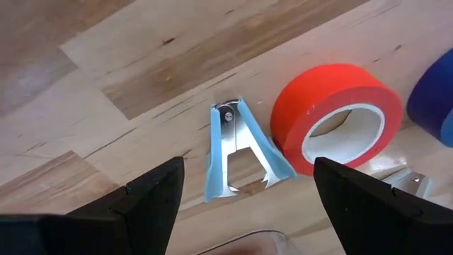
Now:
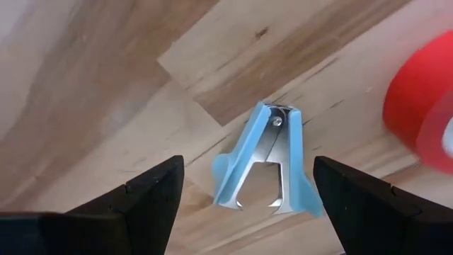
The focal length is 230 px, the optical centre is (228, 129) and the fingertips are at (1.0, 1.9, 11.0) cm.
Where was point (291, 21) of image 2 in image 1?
[196, 35]
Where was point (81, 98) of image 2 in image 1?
out of view
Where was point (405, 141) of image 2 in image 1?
[279, 145]
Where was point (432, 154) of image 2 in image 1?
[295, 158]
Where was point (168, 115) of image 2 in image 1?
[72, 103]
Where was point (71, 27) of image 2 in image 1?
out of view
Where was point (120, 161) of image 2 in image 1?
[14, 144]
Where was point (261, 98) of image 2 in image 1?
[169, 97]
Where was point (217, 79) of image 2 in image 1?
[126, 75]
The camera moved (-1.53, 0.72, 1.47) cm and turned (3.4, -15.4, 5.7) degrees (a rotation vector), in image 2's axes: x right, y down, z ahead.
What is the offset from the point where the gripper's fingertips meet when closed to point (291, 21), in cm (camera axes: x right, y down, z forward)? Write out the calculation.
Match in image 1: (196, 35)
Lens distortion: small
Without the rotation = (196, 35) rotated by (-3.4, 15.4, -5.7) degrees = (250, 52)
Parallax in x = 250 - 291 = -41 px
Pixels from centre = 250 - 228 = 22 px
Depth = (focal length · move right - pixels from centre · move ahead) / parallax = (230 · (-1.53) - 22 · 1.47) / (-41) = (-351.9 - 32.34) / (-41) = -384.24 / (-41) = 9.4 cm
Right of the camera = (x - centre x) · depth / focal length = (291 - 228) · 9.4 / 230 = 2.6 cm
Down from the camera = (y - centre y) · depth / focal length = (21 - 129) · 9.4 / 230 = -4.4 cm
Offset = (right, down, depth) - fingertips = (2.6, -4.4, 9.4) - (1.0, 1.9, 11.0) = (1.6, -6.3, -1.6) cm
Between the fingers? no
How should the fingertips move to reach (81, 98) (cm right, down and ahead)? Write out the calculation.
Match in image 1: out of view, so can't triangulate
Depth by eye ≈ 11.0 cm
Right of the camera = (x - centre x) · depth / focal length = (81 - 228) · 11.0 / 230 = -7.0 cm
Down from the camera = (y - centre y) · depth / focal length = (98 - 129) · 11.0 / 230 = -1.5 cm
Offset = (right, down, depth) - fingertips = (-7.0, -1.5, 11.0) - (1.0, 1.9, 11.0) = (-8.0, -3.4, 0.0) cm
Between the fingers? no
